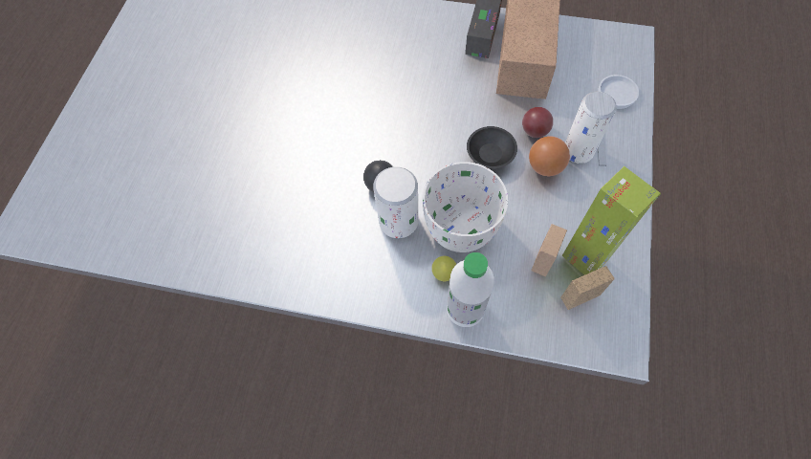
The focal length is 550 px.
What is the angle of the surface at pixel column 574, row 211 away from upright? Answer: about 90 degrees
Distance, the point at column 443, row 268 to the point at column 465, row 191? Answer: about 0.15 m
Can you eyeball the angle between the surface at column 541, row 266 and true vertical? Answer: about 0 degrees
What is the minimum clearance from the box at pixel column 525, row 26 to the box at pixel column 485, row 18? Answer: about 0.01 m
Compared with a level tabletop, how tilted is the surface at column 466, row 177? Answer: about 85 degrees
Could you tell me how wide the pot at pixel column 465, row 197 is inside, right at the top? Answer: about 0.12 m
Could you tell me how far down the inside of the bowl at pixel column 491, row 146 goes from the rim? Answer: about 0.02 m
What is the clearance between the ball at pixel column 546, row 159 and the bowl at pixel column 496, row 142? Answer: about 0.02 m
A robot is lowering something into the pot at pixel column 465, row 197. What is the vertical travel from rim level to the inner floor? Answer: about 0.09 m
